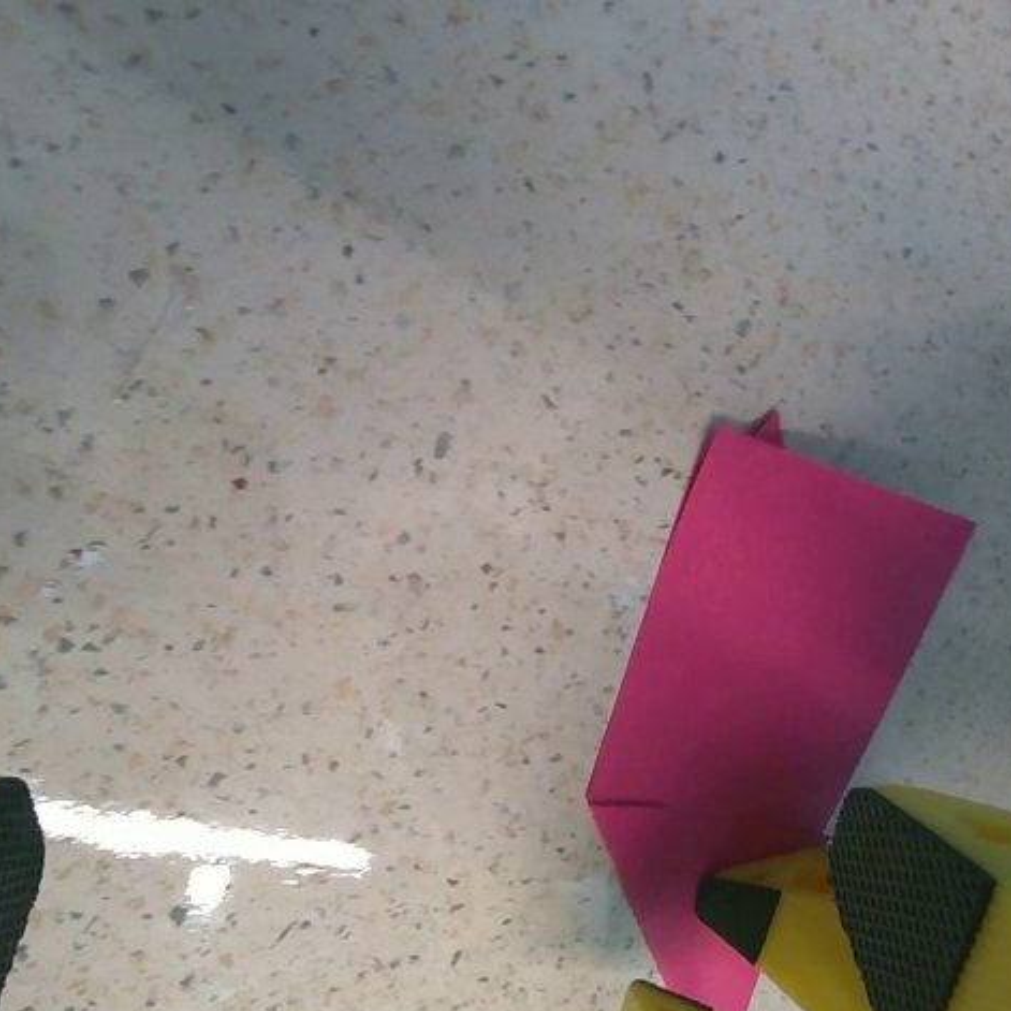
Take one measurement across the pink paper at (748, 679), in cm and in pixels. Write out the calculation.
True size ~ 13.4 cm
Edge pixels: (637, 915), (846, 475)
Apparent size = sqrt((846 - 637)**2 + (915 - 475)**2) = 487 px
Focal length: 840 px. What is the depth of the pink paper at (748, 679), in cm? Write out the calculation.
Depth = focal length * true size / apparent size = 840 * 13.4 / 487 = 23.1 cm
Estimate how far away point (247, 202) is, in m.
0.139
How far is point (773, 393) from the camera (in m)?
0.209
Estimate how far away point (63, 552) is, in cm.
13.7
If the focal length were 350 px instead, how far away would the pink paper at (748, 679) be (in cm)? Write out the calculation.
Depth = focal length * true size / apparent size = 350 * 13.4 / 487 = 9.6 cm
